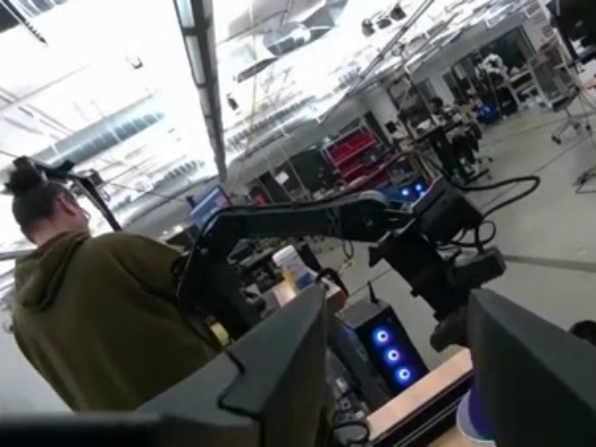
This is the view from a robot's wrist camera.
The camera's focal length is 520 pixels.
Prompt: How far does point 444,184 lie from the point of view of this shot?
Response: The camera is 2.1 ft from point 444,184.

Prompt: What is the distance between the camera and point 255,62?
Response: About 16.1 ft from the camera.

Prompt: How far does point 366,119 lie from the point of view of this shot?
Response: 16.9 ft or so.

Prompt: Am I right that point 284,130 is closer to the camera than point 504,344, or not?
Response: No.

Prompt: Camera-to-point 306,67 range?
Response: Approximately 16.6 ft.

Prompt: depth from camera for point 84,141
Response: Approximately 15.5 ft.

